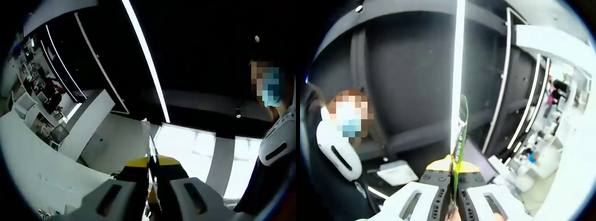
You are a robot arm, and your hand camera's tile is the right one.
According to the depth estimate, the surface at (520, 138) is 4.92 m from the camera.
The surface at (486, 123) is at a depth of 3.22 m.
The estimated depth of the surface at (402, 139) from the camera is 1.96 m.
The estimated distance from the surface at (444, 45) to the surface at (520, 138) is 6.13 m.
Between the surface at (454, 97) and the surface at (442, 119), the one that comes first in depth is the surface at (454, 97).
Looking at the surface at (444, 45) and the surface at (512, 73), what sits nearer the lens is the surface at (444, 45).
